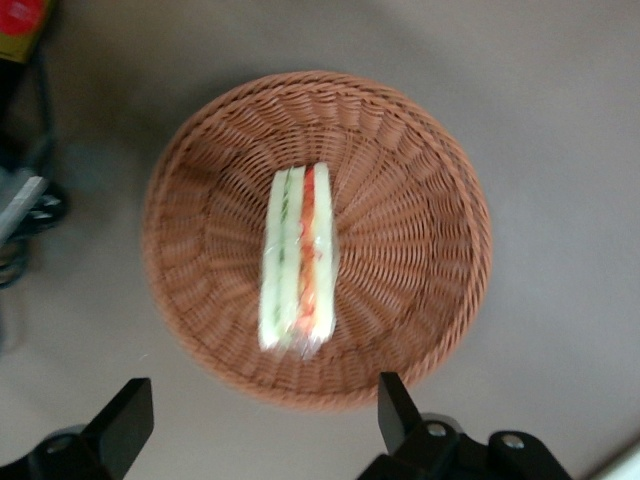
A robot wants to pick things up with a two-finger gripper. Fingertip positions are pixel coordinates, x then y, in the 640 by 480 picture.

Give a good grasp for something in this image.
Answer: [[241, 298], [355, 281]]

